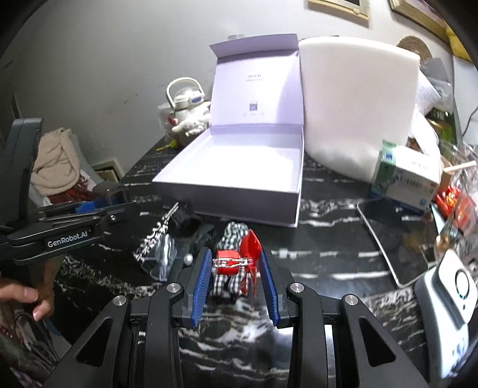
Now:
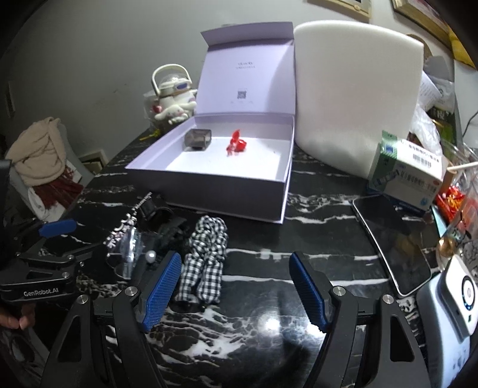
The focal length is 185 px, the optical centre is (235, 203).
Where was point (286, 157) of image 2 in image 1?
[297, 166]
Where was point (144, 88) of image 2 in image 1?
[155, 98]
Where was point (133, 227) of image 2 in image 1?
[166, 235]
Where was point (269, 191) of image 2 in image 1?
[285, 200]
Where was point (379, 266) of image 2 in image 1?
[380, 261]
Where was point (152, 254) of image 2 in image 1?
[190, 257]
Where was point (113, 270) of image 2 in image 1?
[147, 274]
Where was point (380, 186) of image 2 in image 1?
[382, 190]
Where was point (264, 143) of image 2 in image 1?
[277, 152]
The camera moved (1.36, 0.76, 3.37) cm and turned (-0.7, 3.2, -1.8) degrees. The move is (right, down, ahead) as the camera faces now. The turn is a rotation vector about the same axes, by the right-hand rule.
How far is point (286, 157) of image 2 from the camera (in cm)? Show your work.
Match in image 1: (297, 166)
Lens distortion: small
Without the rotation = (297, 166) rotated by (0.7, -3.2, 1.8) degrees = (287, 166)
Shift in y = 166 - 157 = 9 px, too small to triangulate
Depth ≈ 30.7 cm
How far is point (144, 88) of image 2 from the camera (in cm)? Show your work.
Match in image 1: (155, 98)
Lens distortion: too large to triangulate
Depth ≈ 56.6 cm
